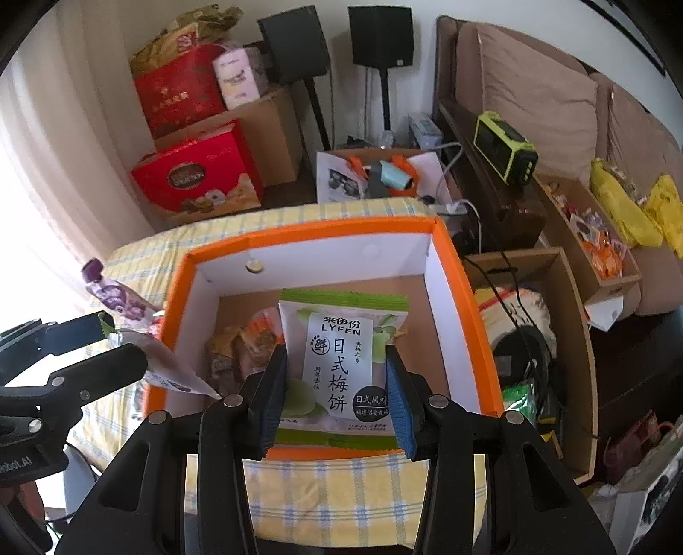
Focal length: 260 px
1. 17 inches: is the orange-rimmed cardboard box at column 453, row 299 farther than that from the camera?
No.
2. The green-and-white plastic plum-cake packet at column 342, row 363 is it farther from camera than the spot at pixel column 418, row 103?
No.
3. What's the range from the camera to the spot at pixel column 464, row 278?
17.6 centimeters.
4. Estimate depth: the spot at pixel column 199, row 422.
6.9 centimeters.
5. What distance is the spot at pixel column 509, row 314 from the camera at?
35.7 centimeters.
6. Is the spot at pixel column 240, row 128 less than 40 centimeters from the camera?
No.
